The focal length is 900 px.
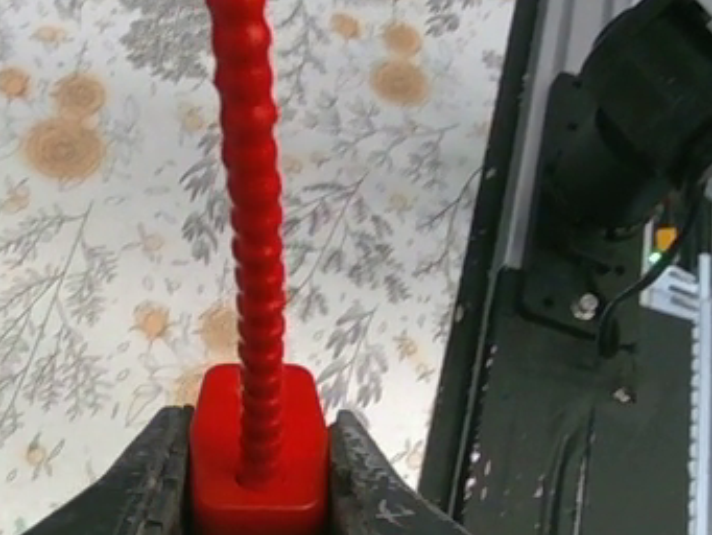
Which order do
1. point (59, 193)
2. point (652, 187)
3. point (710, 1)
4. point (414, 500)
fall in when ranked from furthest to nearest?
point (652, 187)
point (59, 193)
point (710, 1)
point (414, 500)

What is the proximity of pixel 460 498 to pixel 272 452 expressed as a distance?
357 mm

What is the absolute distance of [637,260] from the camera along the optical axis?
0.550 m

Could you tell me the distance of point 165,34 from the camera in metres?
0.562

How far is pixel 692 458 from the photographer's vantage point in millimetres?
494

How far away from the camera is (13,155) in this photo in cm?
48.3

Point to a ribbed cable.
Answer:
(241, 118)

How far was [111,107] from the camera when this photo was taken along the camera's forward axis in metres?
0.519

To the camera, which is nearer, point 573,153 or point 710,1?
point 710,1

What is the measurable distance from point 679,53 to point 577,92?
16.1cm

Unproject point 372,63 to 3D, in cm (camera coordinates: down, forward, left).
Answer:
(-13.2, 59.6, -0.9)

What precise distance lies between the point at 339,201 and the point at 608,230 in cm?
16.0

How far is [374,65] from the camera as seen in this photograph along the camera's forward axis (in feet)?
1.956

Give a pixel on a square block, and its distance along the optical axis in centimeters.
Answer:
(257, 525), 11.0 centimeters

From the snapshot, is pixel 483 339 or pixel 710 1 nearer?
pixel 710 1

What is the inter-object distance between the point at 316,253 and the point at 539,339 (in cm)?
13.3

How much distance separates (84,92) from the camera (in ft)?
1.703

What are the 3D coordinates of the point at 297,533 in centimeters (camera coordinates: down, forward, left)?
(3.4, 11.1, 0.8)

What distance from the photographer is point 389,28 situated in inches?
24.40
